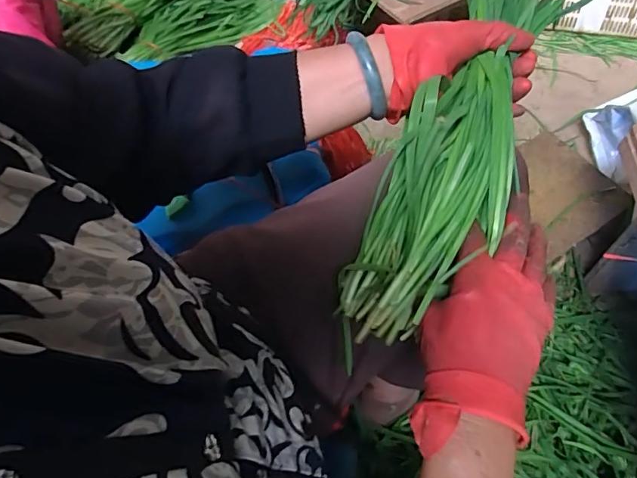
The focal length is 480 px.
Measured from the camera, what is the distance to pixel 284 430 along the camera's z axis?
33.6 centimetres

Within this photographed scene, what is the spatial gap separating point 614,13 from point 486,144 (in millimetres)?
1120

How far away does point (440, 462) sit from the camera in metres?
0.28

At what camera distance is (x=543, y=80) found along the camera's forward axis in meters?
1.14

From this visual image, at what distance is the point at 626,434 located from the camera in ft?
2.11

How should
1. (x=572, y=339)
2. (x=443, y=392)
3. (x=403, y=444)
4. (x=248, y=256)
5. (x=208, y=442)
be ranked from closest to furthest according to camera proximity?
(x=208, y=442), (x=443, y=392), (x=248, y=256), (x=403, y=444), (x=572, y=339)

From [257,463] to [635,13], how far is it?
4.499 ft

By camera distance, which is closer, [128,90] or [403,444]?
[128,90]

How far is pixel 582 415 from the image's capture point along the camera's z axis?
2.145 ft

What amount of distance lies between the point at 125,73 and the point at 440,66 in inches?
9.14

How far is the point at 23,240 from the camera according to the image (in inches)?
8.28

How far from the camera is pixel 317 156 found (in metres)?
0.71

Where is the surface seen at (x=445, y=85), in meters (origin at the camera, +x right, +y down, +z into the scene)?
(0.106, -0.127, 0.378)

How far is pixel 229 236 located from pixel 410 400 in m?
0.34

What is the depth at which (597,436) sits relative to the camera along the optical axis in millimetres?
595

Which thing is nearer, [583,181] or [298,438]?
[298,438]

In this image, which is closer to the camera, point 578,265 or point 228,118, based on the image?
point 228,118

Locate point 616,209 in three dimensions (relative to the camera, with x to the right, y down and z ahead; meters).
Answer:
(0.516, -0.051, 0.761)

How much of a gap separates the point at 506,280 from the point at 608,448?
41.3 cm

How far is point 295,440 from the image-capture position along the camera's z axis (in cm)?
34.4

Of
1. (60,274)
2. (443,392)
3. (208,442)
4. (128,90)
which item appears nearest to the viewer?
(60,274)

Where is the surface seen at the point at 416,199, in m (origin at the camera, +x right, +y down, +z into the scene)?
(0.079, -0.032, 0.369)

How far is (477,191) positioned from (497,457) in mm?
179
